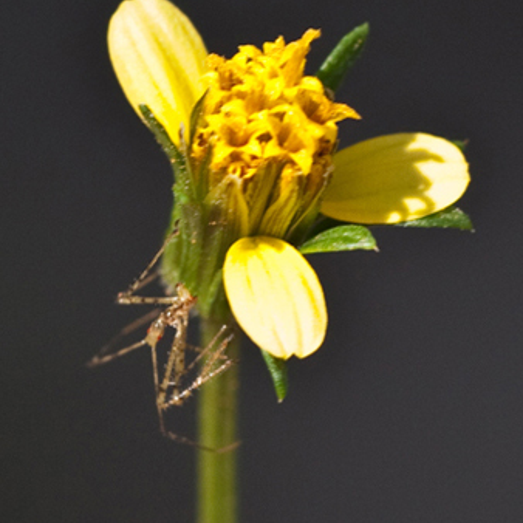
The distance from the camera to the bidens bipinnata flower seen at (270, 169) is 5.2 centimetres.
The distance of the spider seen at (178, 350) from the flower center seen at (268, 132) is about 0.9 centimetres.
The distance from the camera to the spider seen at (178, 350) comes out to 5.4 centimetres.
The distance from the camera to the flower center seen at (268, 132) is 5.2 centimetres.
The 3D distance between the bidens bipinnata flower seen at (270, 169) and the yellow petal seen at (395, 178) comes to 0.4 centimetres.
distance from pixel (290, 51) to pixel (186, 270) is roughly 0.8 centimetres
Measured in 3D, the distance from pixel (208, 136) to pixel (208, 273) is 0.5 centimetres.
